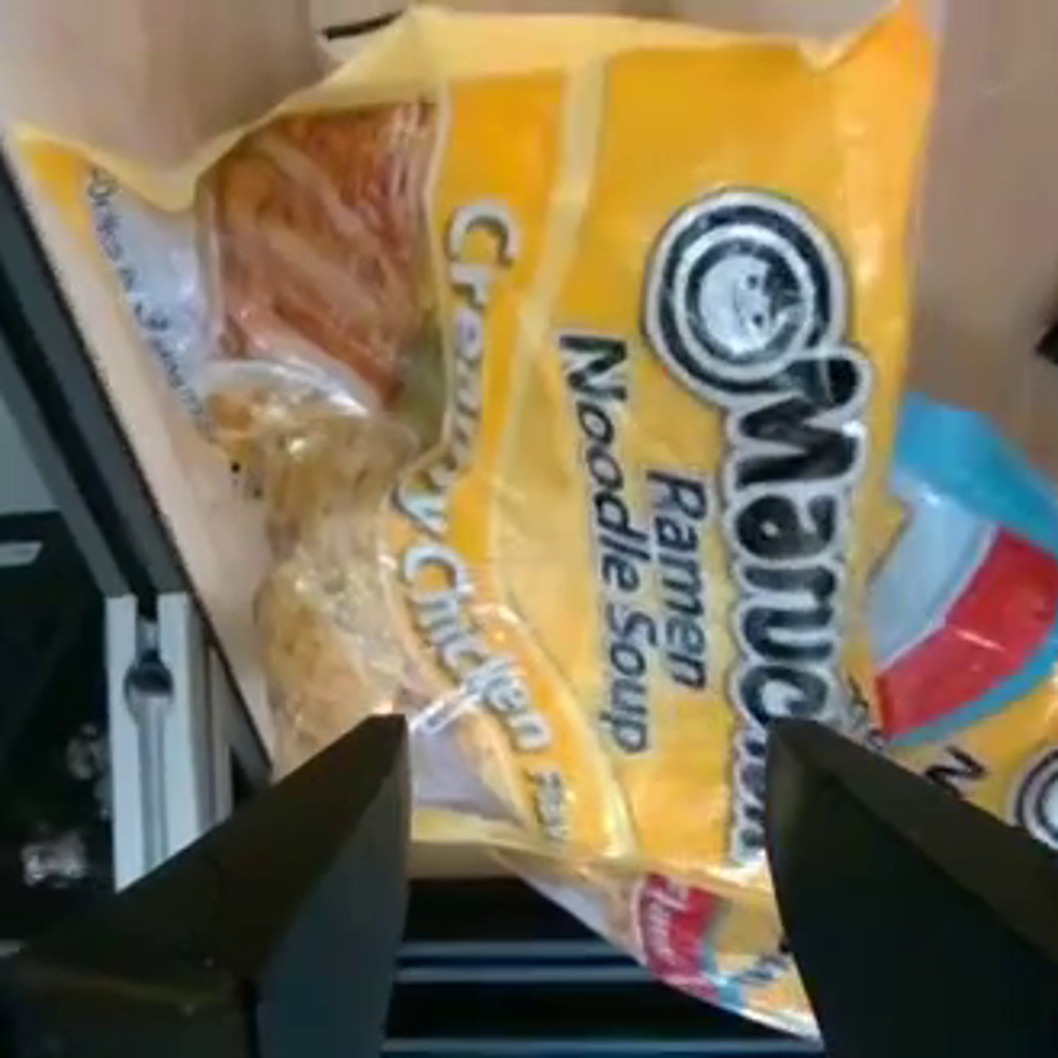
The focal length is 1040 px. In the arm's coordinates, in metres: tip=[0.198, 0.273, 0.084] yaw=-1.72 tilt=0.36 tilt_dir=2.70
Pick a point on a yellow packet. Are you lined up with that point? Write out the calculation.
Yellow packet: at (577, 451)
Going straight down, the gripper lands at: (604, 578)
Gap right in the image ≈ -0.005 m
Gap up in the image ≈ 0.017 m
Image right, in the arm's axes = (cos(yaw), sin(yaw)) = (cos(-1.72), sin(-1.72)) = (-0.149, -0.989)
Image up, in the arm's axes = (-sin(yaw), cos(yaw)) = (0.989, -0.149)
Move = gap right × image right + gap up × image up = -0.005 × (-0.149, -0.989) + 0.017 × (0.989, -0.149) = (0.018, 0.002) m
Target = tip + move = (0.198, 0.273) + (0.018, 0.002) = (0.216, 0.275) m
Distance to move = √(0.018² + 0.002²) = 0.018 m
Lined up (within 0.02 m)? 0.018 < 0.02, so yes
